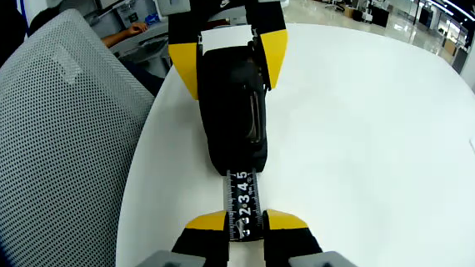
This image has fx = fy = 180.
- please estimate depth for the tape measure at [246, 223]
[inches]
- ~4.2 in
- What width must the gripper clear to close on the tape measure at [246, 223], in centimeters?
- ~2.2 cm
